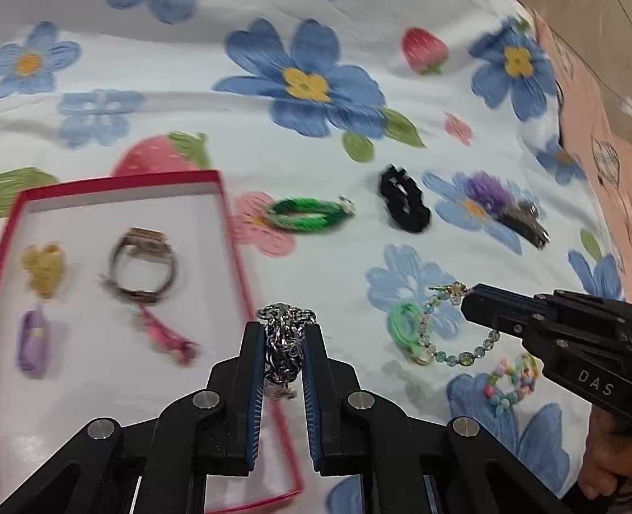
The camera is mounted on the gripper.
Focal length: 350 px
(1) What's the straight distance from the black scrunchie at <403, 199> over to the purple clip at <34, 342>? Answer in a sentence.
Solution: The vector from the black scrunchie at <403, 199> to the purple clip at <34, 342> has a length of 37.6 centimeters.
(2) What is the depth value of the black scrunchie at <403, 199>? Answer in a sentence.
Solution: The scene depth at the black scrunchie at <403, 199> is 37.6 centimeters.
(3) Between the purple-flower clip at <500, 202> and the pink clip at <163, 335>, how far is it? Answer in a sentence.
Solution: The real-world distance between the pink clip at <163, 335> and the purple-flower clip at <500, 202> is approximately 46.6 centimeters.
